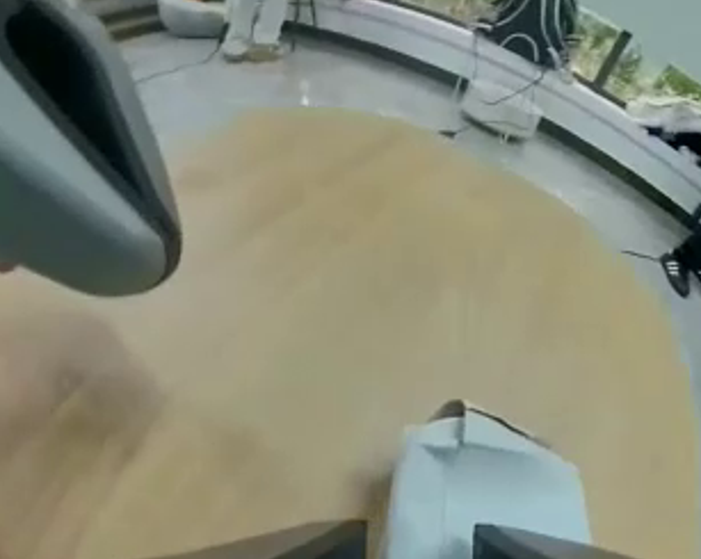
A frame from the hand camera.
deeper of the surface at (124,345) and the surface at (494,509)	The surface at (124,345).
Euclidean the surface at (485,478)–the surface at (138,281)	123 mm.
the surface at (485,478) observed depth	95 mm.
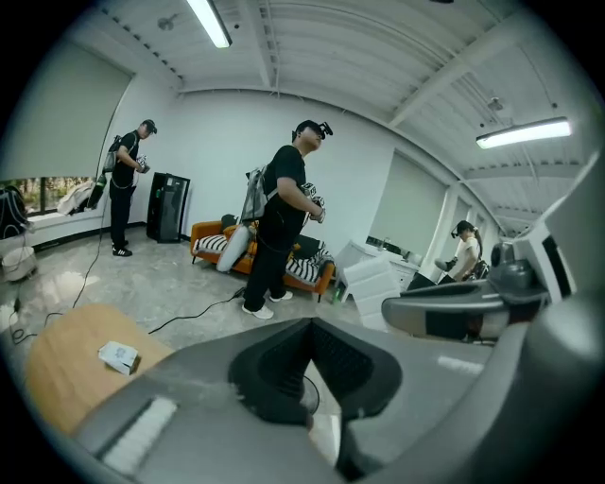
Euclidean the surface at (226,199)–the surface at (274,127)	1293 mm.
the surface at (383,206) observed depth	2074 mm.
